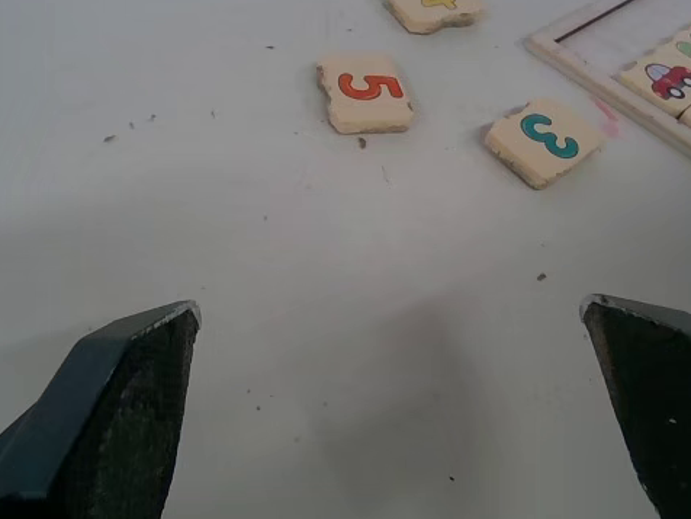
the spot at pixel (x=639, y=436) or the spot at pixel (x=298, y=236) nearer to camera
I'd say the spot at pixel (x=639, y=436).
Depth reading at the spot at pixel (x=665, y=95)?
Maybe 21.7 cm.
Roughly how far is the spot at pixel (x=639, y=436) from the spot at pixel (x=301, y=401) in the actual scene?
Around 7.0 cm, point to point.
